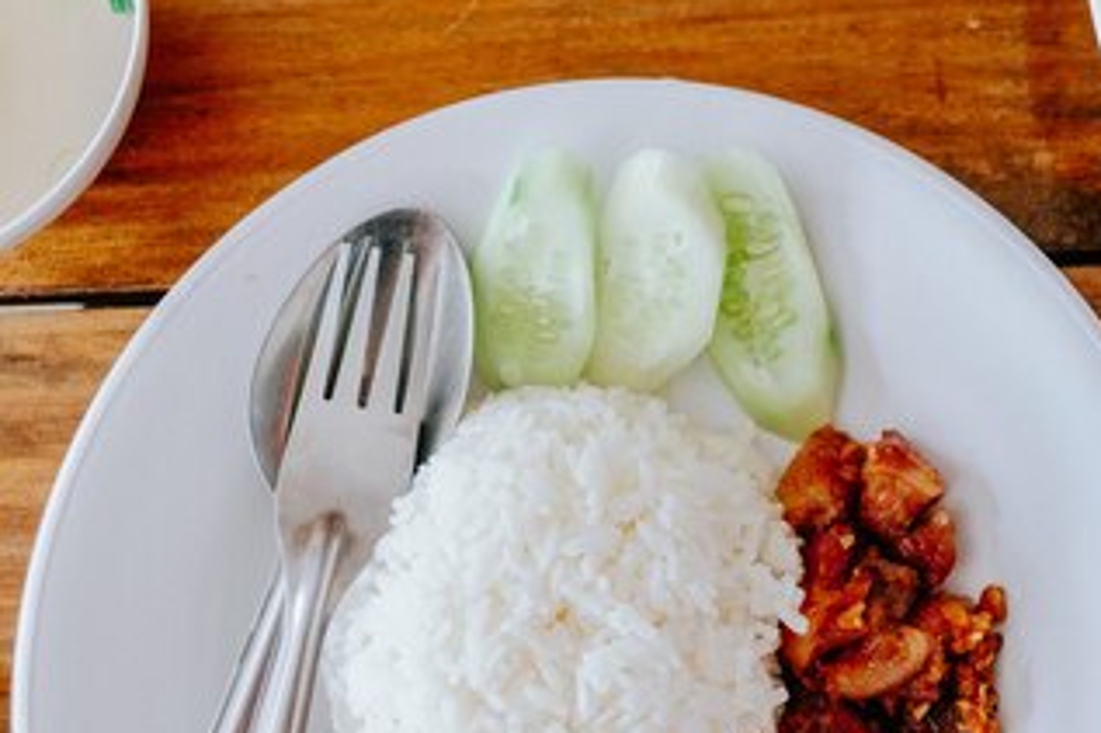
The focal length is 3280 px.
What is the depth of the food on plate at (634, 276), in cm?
69.4
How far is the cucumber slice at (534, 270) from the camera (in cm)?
69.3
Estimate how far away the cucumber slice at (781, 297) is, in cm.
69.5
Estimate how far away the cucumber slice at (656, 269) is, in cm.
69.1
